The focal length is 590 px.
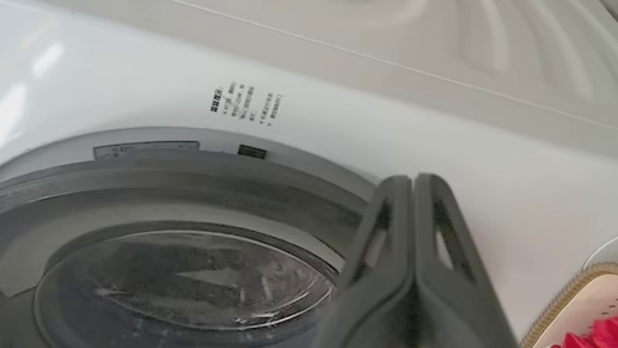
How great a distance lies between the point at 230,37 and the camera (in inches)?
16.60

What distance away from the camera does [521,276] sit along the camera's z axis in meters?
0.543

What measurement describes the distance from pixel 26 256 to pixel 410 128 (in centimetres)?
32.0

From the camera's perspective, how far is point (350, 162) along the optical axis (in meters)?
0.461

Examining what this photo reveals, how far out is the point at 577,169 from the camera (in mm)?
453

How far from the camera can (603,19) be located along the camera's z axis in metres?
0.678

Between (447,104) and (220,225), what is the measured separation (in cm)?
19.1

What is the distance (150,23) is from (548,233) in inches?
14.41

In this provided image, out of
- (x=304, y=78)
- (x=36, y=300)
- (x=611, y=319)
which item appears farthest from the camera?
(x=36, y=300)

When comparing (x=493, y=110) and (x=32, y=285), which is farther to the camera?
(x=32, y=285)

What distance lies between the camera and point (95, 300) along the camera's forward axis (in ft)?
2.125

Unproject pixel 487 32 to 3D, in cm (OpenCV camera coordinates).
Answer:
(17.5, -13.8, 55.3)

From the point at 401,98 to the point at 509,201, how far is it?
13.8cm

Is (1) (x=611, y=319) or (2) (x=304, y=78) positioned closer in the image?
(2) (x=304, y=78)

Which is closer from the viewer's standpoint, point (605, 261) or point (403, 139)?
point (403, 139)

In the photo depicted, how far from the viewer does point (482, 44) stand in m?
0.529

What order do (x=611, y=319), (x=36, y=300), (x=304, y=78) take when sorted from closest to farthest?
1. (x=304, y=78)
2. (x=611, y=319)
3. (x=36, y=300)

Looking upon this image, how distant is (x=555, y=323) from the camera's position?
0.562 m

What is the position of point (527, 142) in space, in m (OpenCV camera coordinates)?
(0.169, -0.023, 0.438)

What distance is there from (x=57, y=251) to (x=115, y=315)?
0.191m

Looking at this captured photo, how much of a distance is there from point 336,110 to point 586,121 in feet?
0.726

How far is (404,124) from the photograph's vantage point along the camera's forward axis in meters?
0.434

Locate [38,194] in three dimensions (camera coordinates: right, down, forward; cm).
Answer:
(-17.9, 1.2, 42.9)
